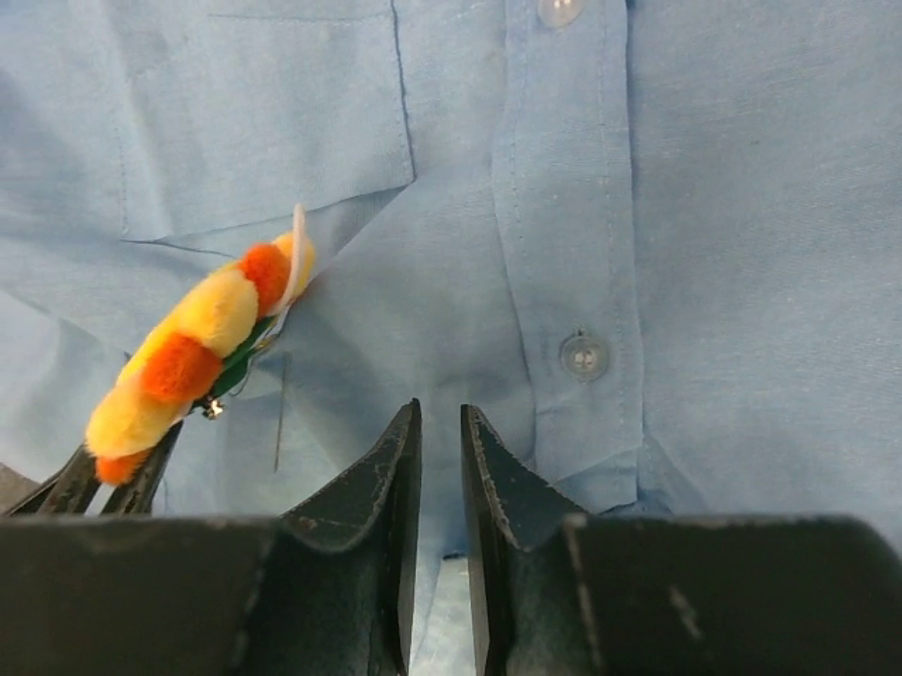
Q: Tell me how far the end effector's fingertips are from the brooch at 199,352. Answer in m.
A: 0.066 m
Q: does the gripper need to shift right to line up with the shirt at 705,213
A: yes
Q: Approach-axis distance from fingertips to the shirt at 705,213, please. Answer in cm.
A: 2.0 cm
